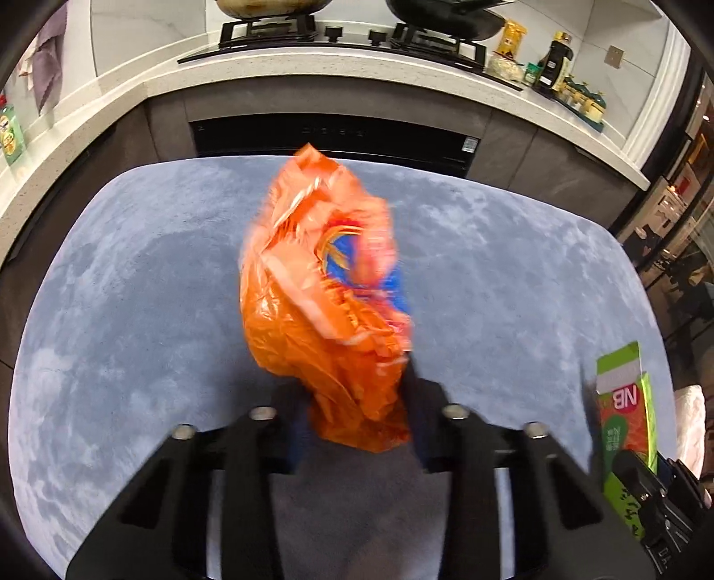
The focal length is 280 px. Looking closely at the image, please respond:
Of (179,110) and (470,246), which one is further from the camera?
(179,110)

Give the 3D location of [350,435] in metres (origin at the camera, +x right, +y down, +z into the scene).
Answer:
(-0.003, 0.061, 0.103)

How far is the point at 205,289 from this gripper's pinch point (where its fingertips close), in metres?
0.096

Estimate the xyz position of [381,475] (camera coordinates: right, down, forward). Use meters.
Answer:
(0.011, 0.085, 0.104)

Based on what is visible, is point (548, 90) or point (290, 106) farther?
point (548, 90)

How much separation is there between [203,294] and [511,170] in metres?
0.634

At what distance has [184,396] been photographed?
10.9 centimetres

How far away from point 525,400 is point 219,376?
16.8 centimetres

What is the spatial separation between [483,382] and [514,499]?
0.282 feet

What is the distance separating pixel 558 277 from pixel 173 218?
1.035ft

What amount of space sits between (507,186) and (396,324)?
612mm

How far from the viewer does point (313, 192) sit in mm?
138

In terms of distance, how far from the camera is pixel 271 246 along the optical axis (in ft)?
0.386

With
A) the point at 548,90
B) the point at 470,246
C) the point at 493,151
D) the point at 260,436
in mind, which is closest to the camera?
the point at 260,436

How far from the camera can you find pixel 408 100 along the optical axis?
1.300 feet

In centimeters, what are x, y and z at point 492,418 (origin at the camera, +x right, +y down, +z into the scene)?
(7.2, 7.0, 12.4)

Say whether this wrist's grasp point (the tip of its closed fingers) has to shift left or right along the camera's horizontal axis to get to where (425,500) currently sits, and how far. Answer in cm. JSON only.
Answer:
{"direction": "right", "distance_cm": 3.2}

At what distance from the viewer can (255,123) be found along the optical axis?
0.422m

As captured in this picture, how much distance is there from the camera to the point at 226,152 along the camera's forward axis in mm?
467

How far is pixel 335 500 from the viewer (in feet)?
0.312

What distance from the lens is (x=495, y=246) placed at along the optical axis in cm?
19.5

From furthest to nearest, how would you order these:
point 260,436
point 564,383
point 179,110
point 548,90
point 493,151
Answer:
point 548,90 → point 493,151 → point 179,110 → point 564,383 → point 260,436

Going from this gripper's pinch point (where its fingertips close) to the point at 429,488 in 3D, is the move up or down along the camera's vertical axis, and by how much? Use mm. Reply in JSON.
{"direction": "down", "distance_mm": 60}

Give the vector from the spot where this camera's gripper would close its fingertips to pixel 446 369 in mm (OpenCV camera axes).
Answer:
(47, 8, 7)

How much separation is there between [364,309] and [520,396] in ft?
0.361

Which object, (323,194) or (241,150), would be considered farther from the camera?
(241,150)

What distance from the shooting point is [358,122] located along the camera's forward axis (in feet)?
1.445
